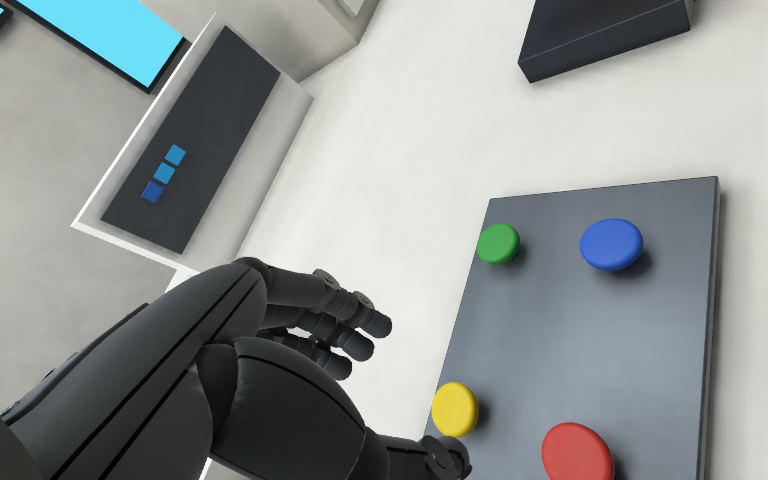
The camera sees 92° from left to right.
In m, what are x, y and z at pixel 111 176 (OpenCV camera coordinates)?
(-0.578, -0.135, 0.783)

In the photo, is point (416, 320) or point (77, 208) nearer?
point (416, 320)

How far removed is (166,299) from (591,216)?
0.35 meters

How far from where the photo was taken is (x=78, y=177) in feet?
8.18

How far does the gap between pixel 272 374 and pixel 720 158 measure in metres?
0.39

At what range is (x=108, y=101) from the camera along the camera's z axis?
8.543 feet

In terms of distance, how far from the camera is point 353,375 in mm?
475

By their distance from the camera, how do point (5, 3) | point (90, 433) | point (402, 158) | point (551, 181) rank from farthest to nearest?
point (5, 3)
point (402, 158)
point (551, 181)
point (90, 433)

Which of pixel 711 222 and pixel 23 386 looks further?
pixel 23 386

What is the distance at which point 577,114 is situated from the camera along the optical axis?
42.4 centimetres

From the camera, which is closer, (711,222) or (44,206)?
(711,222)

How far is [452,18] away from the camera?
29.35 inches

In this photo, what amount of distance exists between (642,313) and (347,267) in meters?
0.41

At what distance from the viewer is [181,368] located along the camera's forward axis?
0.218ft

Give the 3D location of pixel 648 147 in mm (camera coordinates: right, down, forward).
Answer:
(251, -88, 350)

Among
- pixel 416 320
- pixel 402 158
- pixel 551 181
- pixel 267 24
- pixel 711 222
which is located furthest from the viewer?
pixel 267 24

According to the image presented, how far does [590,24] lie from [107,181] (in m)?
0.90

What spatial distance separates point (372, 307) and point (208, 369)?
0.10 metres

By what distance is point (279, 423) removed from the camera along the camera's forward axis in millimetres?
72

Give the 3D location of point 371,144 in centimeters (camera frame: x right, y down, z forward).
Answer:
(-2.5, -19.0, 73.3)

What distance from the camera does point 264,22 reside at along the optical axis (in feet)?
3.65

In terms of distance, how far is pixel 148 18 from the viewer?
106.51 inches

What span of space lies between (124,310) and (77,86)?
1565mm
